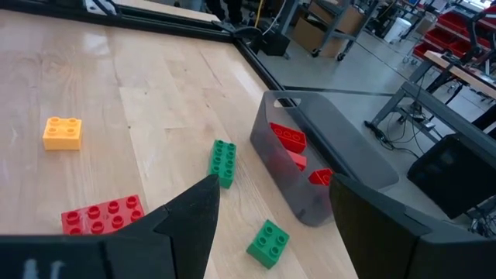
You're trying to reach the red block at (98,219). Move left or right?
left
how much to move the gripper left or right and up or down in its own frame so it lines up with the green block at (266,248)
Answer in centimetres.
right: 0.6 cm / down: 14.0 cm
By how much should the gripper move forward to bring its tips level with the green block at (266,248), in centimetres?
11.0 cm
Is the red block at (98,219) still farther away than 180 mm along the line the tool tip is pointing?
no
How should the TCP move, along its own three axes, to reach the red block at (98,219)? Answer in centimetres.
left: 14.6 cm / down: 8.9 cm / forward: 8.8 cm
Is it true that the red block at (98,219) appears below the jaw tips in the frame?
yes
